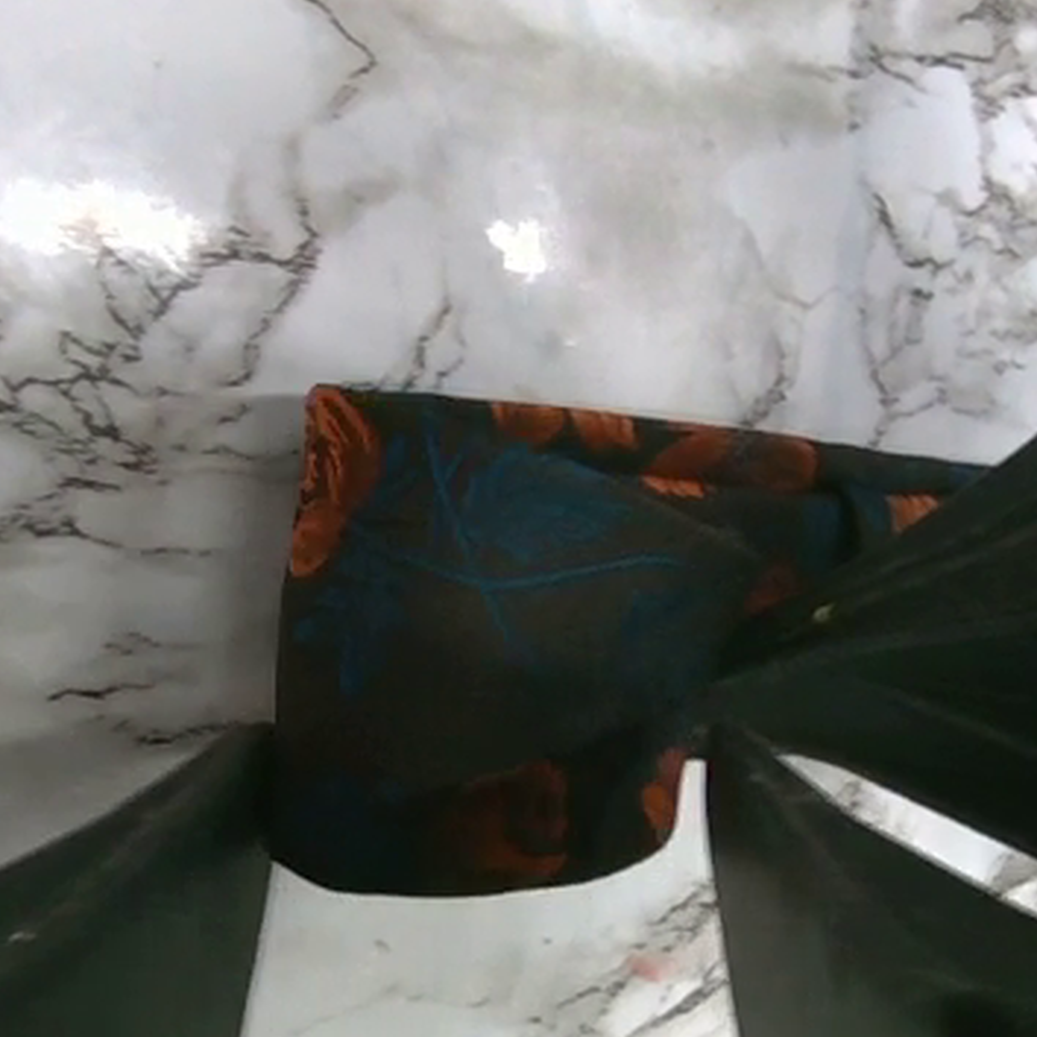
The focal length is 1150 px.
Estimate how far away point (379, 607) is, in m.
0.15
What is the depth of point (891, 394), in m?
0.25
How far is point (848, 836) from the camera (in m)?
0.10
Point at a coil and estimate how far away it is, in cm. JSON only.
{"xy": [484, 640], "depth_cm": 16.0}
